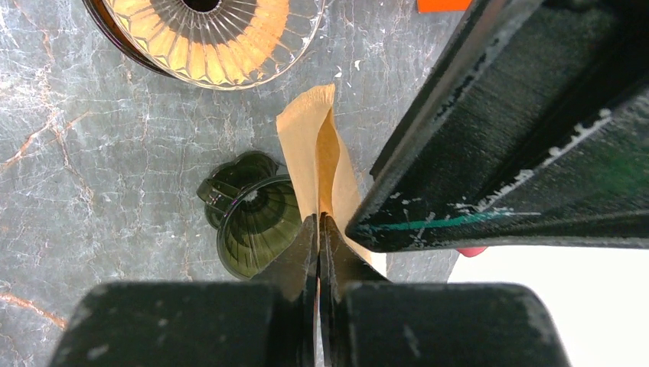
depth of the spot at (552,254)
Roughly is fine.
20 in
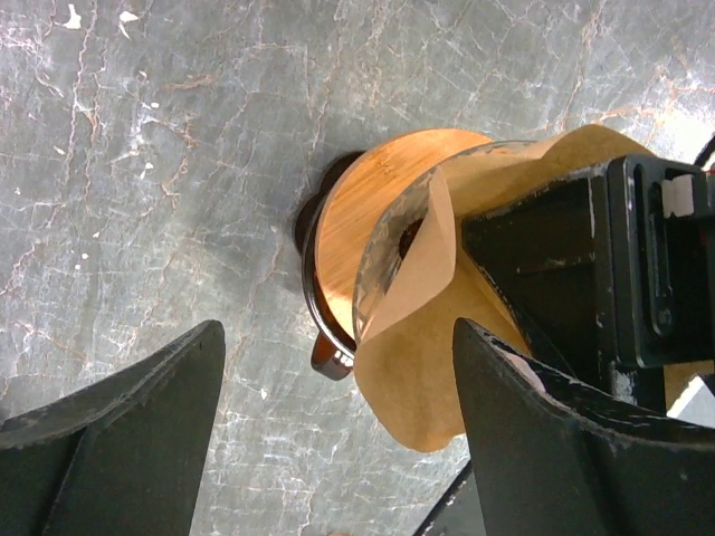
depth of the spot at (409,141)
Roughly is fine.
7 in
